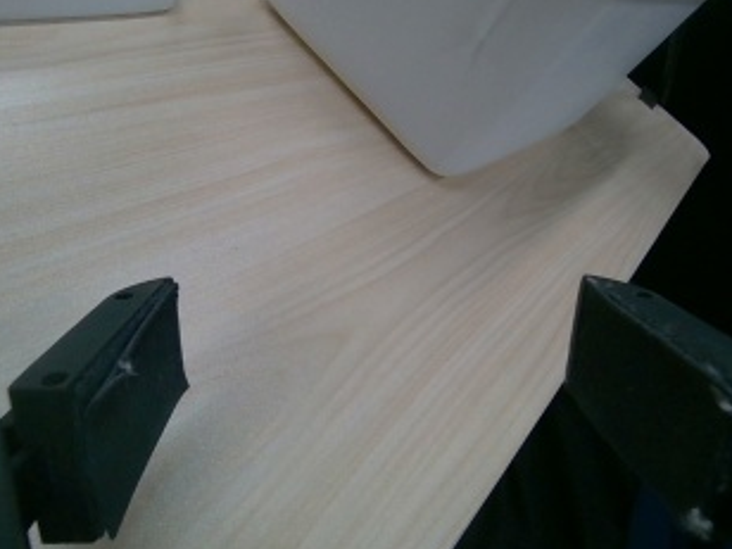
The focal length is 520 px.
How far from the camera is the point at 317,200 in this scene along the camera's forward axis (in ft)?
0.778

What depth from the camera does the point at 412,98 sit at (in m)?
0.266

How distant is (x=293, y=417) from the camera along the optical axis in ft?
0.555

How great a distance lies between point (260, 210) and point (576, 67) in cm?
16.2

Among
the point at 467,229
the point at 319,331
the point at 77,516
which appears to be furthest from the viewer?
the point at 467,229

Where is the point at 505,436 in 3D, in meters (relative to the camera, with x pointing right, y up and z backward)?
(0.054, -0.064, -0.208)

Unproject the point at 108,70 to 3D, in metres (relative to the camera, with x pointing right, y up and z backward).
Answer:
(-0.114, 0.090, -0.218)

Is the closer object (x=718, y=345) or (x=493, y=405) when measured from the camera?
(x=718, y=345)

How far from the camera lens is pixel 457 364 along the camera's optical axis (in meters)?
0.216

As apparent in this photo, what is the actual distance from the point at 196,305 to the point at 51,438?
0.375 ft

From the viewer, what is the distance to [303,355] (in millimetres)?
186

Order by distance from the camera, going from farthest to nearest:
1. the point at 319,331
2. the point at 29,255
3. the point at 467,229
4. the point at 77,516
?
the point at 467,229 > the point at 319,331 > the point at 29,255 > the point at 77,516

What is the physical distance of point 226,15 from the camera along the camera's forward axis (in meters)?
0.288

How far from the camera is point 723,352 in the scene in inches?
2.98

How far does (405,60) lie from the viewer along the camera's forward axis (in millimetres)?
259

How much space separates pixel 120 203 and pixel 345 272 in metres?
0.093

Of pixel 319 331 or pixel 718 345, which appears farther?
pixel 319 331

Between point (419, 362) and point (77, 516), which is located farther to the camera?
point (419, 362)

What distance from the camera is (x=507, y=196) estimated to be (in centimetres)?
31.4

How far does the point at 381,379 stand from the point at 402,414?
15 mm

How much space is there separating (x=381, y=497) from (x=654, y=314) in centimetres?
11.2

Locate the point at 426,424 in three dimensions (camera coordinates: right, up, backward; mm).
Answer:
(22, -55, -191)

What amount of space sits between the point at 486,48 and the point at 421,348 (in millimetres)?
134
